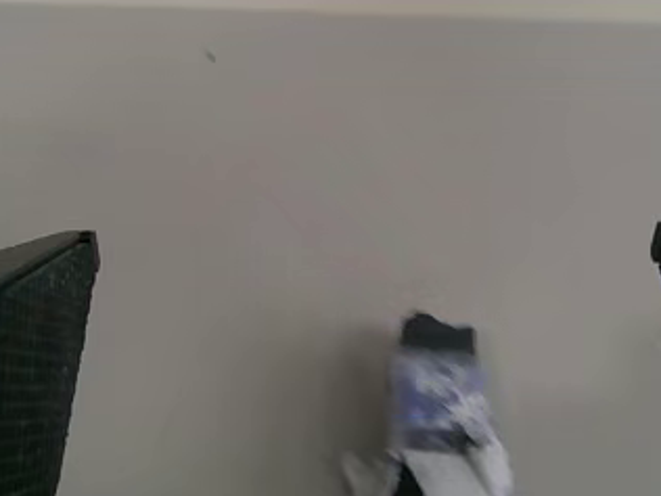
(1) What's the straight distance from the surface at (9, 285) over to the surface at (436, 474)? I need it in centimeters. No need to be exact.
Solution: 10 centimeters
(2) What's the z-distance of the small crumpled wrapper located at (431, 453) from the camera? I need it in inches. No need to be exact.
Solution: 6 inches
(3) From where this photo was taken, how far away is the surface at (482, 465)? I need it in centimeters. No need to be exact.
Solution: 16 centimeters
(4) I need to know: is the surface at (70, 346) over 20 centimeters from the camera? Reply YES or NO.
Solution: NO
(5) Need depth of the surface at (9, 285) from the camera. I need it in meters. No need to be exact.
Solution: 0.08 meters
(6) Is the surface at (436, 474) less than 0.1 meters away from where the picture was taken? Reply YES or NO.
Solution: NO
